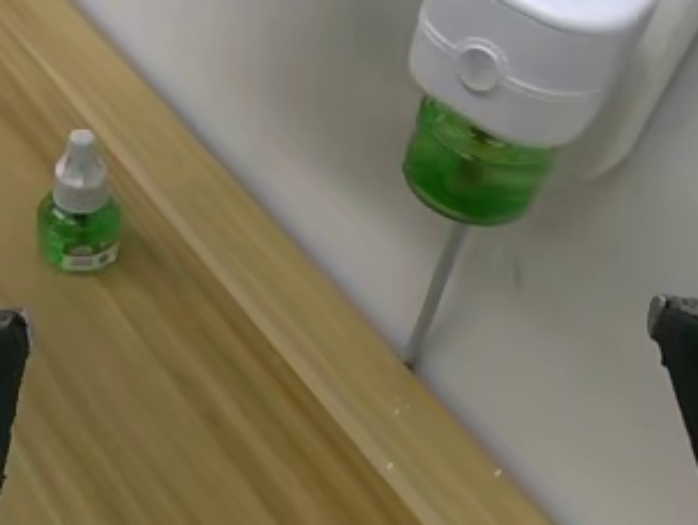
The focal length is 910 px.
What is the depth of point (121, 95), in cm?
59.5
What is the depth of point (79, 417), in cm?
41.8
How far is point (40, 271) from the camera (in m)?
0.478
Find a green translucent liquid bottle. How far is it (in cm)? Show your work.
Pixel: (470, 176)
Edges: (410, 146), (535, 196)
Apparent size = √((535 - 410)² + (196 - 146)²) = 135 px
Physical size ≈ 4.2 cm
Depth = focal length · physical size / apparent size = 910 · 4.2 / 135 = 28.3 cm
